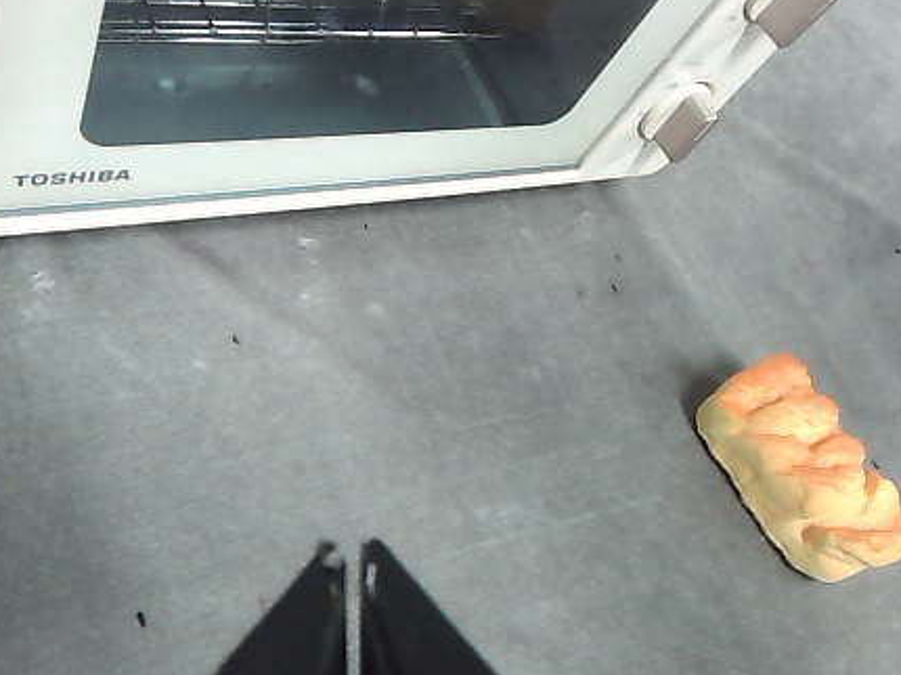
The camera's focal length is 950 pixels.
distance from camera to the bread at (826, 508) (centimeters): 41
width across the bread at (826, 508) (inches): 2
